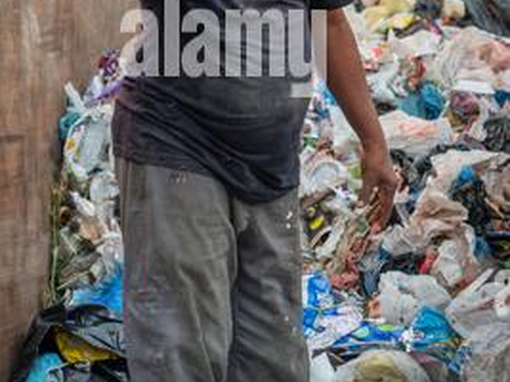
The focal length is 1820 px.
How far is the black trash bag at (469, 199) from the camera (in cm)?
669.5
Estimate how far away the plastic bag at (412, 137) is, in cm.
730.7
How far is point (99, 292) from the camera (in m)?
5.953
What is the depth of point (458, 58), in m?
8.137
